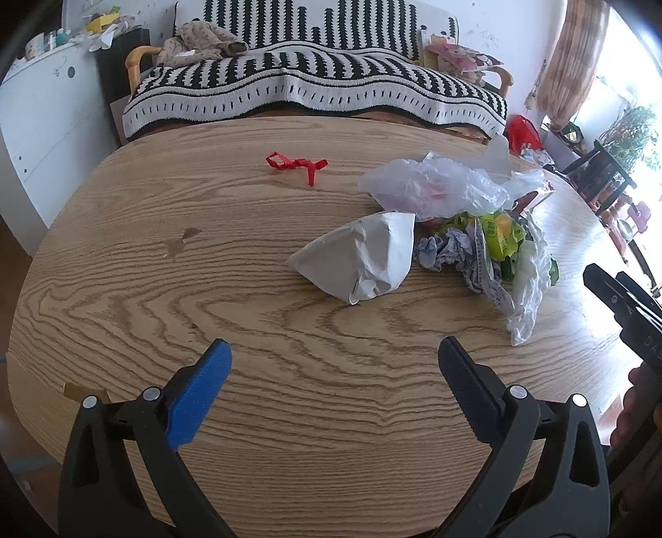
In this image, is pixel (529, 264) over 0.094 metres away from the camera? yes
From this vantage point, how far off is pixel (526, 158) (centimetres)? 164.5 centimetres
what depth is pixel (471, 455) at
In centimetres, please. 12.8 centimetres
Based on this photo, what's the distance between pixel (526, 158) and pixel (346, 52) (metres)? 1.823 metres
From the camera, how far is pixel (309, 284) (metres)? 0.200 metres
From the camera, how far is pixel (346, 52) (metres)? 0.942 metres
